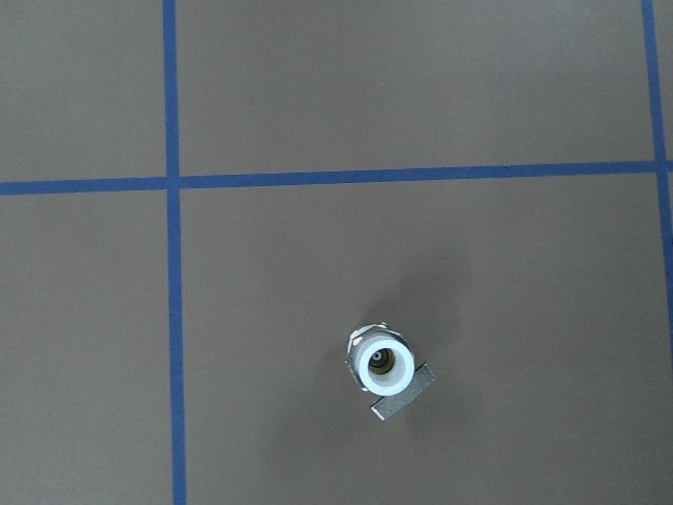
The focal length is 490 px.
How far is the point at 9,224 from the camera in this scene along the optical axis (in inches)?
14.74

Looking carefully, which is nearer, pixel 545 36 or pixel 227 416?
pixel 227 416

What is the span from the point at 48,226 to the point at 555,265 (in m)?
0.404

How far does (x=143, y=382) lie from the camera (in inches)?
14.83

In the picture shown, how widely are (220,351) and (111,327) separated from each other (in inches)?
3.34

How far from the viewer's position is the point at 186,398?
1.242 ft

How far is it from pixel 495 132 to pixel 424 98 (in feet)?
0.214

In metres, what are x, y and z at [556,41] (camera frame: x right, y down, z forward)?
(0.184, -0.178, 0.408)

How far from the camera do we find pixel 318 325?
38.7 centimetres

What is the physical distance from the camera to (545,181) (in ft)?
1.320

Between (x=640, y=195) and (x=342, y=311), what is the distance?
0.268m

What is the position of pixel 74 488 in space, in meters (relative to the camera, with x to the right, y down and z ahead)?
(-0.200, 0.179, 0.371)

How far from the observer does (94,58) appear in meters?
0.383

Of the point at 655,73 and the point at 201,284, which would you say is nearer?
the point at 201,284

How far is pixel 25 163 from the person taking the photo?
14.83 inches

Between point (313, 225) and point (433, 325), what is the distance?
12.5 cm

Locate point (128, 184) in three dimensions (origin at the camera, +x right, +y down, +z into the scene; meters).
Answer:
(-0.162, -0.055, 0.381)

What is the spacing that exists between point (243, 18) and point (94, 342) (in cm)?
28.1

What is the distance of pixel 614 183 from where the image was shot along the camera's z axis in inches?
15.99

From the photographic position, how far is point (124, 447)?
1.227 ft

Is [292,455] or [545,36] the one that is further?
[545,36]
